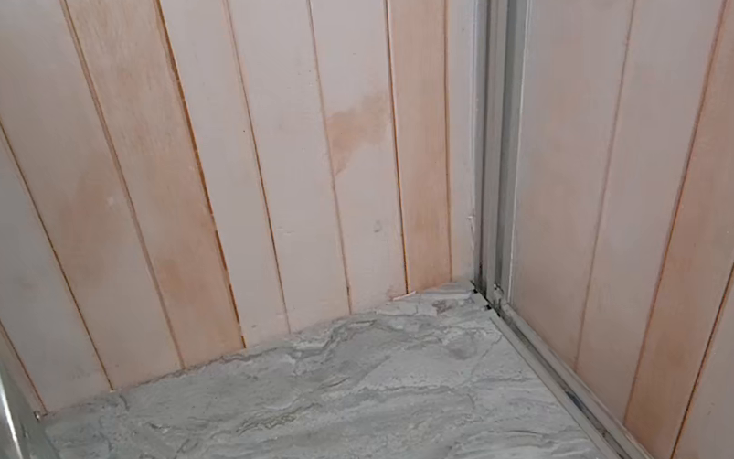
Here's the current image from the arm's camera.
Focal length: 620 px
Check if point (342, 404) is closer to camera than point (642, 124).
no

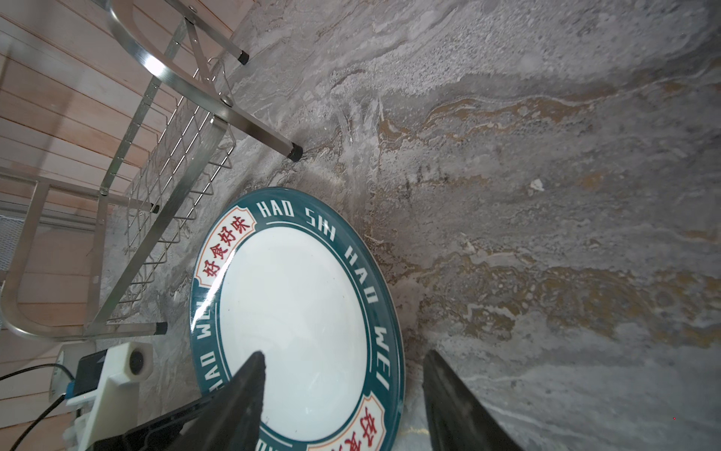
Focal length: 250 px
Check if point (473, 73) is closer to camera than point (389, 380).
no

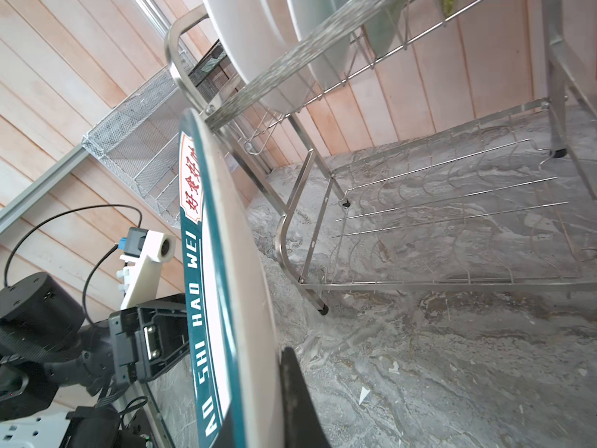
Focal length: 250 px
Check if point (204, 347) is closer to camera than point (477, 32).
yes

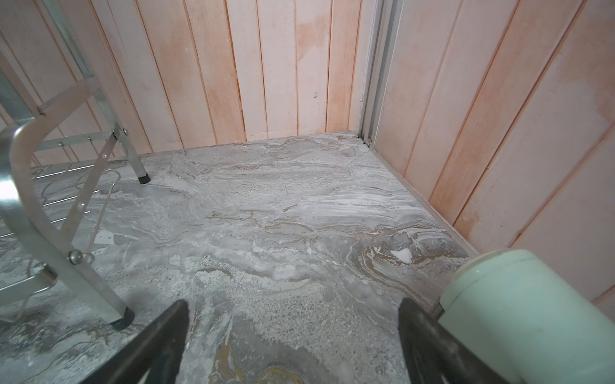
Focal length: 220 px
Check if point (359, 168) is closer to camera than point (256, 274).
no

